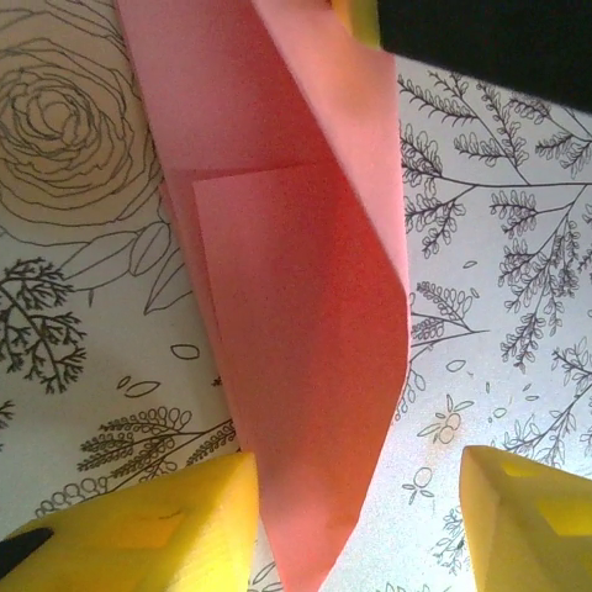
Distance from the claw tips to the salmon-pink paper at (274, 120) is estimated at 7.2 cm.
